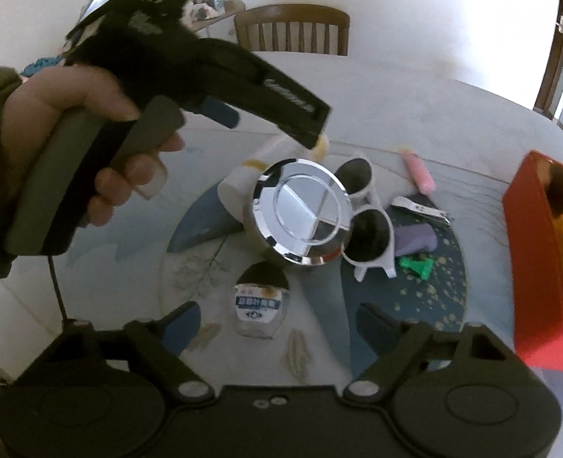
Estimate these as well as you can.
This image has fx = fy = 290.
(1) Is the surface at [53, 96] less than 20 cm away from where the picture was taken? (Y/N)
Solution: Y
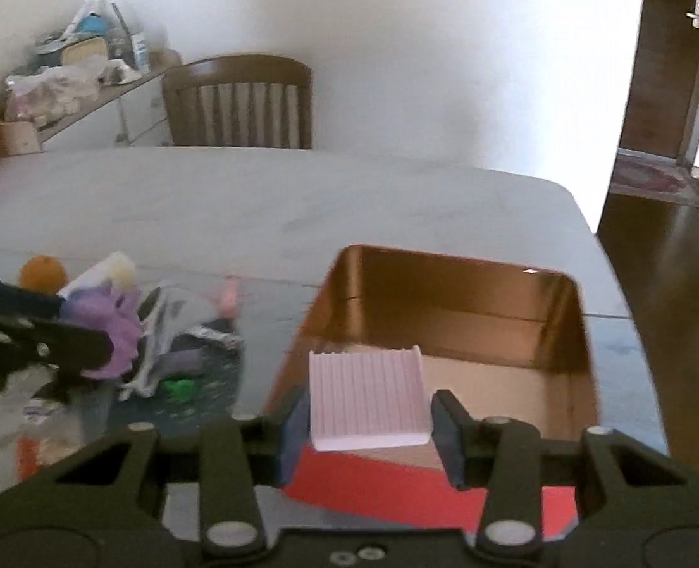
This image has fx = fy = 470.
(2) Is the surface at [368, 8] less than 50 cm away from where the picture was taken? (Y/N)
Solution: N
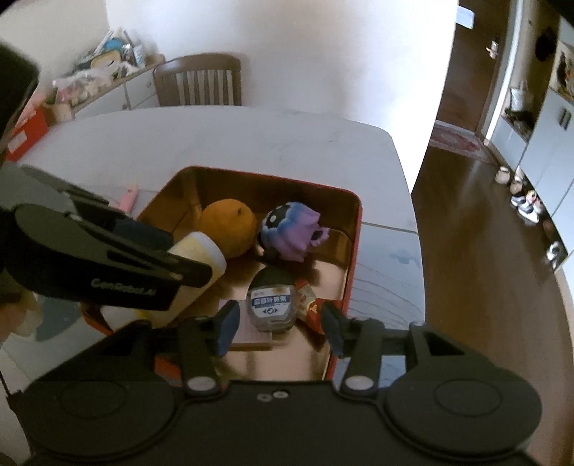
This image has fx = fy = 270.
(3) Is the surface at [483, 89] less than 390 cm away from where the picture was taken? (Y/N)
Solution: Y
